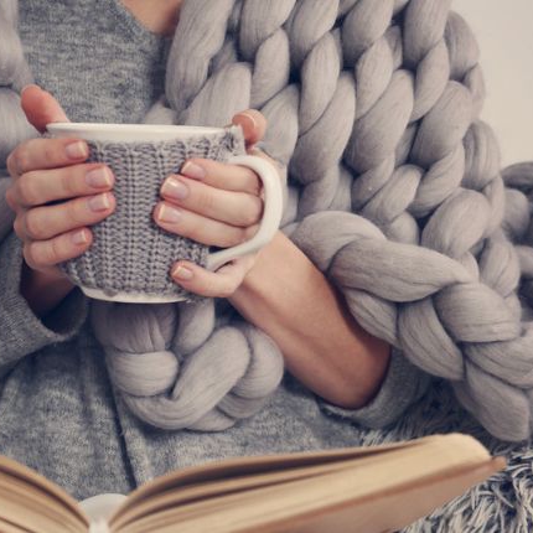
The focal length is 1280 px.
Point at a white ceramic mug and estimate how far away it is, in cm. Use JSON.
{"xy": [140, 195], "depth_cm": 62.1}
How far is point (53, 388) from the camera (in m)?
0.784
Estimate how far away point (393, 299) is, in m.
0.715
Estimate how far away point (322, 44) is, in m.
0.753
